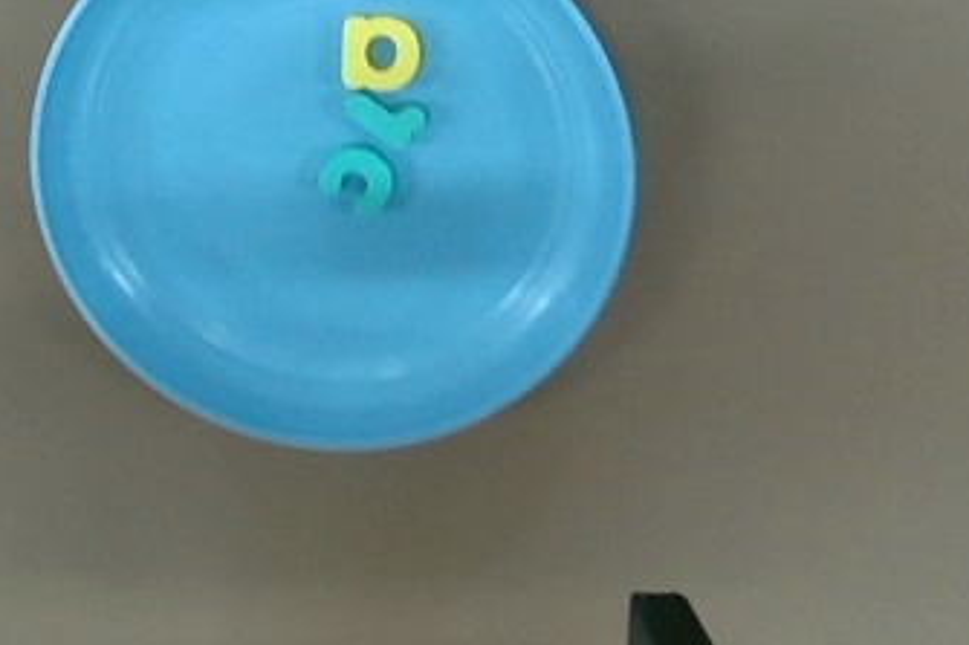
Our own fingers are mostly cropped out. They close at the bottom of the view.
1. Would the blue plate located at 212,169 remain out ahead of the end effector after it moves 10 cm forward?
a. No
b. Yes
b. Yes
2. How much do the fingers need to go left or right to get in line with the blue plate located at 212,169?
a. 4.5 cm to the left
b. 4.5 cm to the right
a. 4.5 cm to the left
